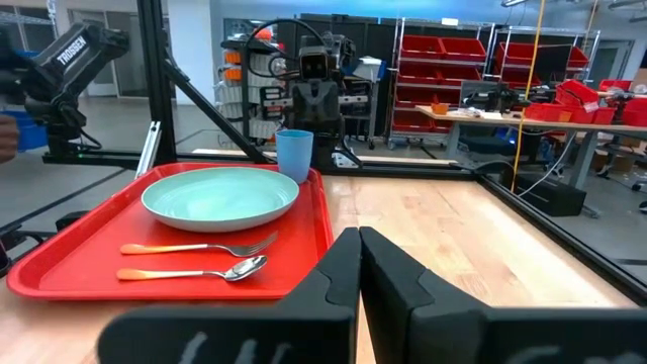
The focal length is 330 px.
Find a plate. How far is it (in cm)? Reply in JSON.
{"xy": [225, 198], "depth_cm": 57.4}
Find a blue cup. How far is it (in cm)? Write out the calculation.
Location: (293, 140)
Edges: (277, 156), (310, 156)
Apparent size = 310 - 277 = 33 px
Physical size ≈ 6.6 cm
Depth = focal length · physical size / apparent size = 330 · 6.6 / 33 = 66.0 cm
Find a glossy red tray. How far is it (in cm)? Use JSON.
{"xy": [68, 271], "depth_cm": 36.9}
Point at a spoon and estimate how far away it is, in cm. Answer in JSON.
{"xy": [248, 267], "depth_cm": 37.4}
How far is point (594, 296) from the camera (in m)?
0.380
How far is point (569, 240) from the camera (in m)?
0.474
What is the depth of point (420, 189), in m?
0.681
